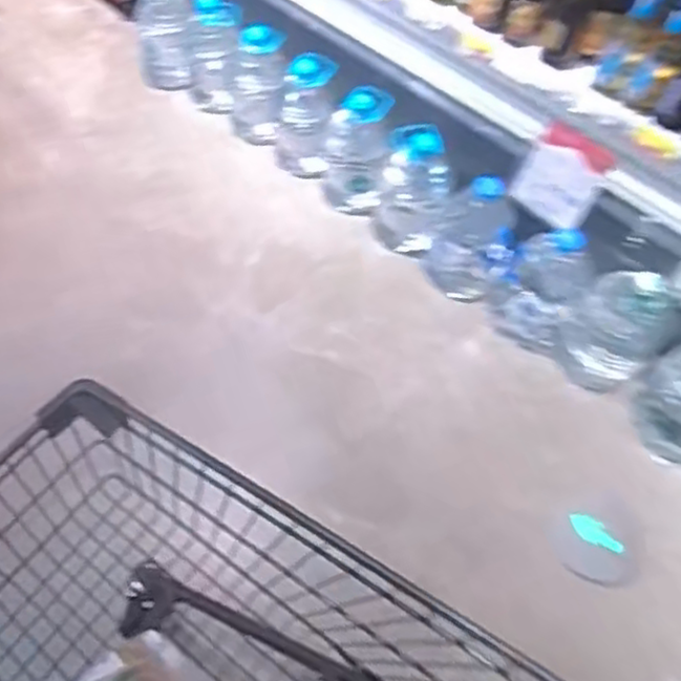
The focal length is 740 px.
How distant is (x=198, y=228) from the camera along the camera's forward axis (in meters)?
1.72

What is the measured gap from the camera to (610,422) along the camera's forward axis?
1587mm

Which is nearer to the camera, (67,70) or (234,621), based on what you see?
(234,621)

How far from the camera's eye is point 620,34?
137.0 cm

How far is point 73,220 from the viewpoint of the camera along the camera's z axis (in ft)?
5.58

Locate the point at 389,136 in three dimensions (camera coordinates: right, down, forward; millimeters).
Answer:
(107, -442, 1585)

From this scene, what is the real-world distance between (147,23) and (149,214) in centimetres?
53.1

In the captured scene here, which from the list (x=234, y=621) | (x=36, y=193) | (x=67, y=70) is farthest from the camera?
(x=67, y=70)

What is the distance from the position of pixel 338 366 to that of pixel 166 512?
67.4cm

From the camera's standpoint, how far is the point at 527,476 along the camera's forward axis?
1.52m

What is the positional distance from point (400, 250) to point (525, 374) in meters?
0.39

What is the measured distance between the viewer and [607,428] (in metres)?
1.58

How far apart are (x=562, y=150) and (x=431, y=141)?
0.26 metres

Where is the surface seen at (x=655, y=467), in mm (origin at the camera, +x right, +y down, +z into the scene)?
(595, 233, 1543)

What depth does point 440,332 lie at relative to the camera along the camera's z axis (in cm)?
164.2

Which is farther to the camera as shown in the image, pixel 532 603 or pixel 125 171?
pixel 125 171

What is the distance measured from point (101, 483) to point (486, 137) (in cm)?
99.2

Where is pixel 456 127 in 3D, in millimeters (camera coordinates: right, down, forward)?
(238, -438, 1513)

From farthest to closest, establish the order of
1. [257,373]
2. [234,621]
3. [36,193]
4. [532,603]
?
[36,193]
[257,373]
[532,603]
[234,621]

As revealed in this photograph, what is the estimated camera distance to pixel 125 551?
3.164 feet

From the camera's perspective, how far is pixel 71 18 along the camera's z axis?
78.16 inches

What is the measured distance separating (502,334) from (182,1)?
3.622ft

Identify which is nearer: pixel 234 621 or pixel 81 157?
pixel 234 621
